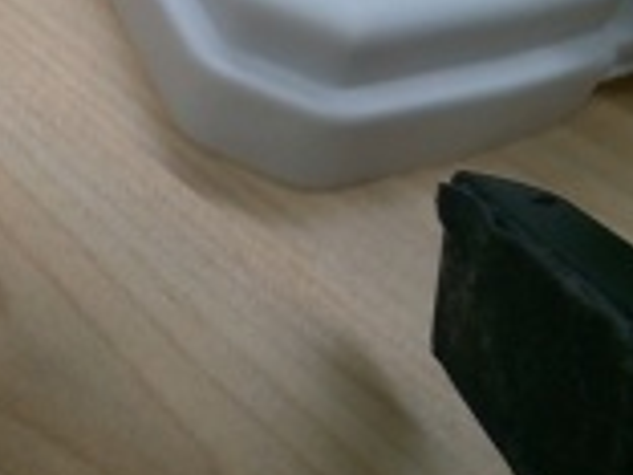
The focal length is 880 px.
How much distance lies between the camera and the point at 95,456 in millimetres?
110

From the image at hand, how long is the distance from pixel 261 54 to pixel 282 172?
20 millimetres

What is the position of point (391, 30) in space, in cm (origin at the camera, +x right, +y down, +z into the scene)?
(0.9, -2.6, 11.2)

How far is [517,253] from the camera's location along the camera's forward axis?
87 mm

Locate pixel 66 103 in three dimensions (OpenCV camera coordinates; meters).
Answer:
(-0.038, -0.020, 0.129)

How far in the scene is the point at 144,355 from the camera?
117 mm

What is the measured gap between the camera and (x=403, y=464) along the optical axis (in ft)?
0.396

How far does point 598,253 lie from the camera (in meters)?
0.085

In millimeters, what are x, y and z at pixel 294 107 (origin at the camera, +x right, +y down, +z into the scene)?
(-3, -17, 117)

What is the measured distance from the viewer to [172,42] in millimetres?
119

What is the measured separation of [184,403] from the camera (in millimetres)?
116

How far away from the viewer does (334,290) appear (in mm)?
128

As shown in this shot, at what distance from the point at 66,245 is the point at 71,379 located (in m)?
0.019

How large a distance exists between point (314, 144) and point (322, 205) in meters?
0.013

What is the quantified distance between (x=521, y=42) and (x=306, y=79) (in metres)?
0.030

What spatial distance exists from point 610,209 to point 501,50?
0.035 meters

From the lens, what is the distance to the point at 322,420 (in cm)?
12.0

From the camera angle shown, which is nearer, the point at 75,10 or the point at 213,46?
the point at 213,46

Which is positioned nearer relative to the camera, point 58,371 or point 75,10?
point 58,371

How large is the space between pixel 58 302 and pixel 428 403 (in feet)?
0.167
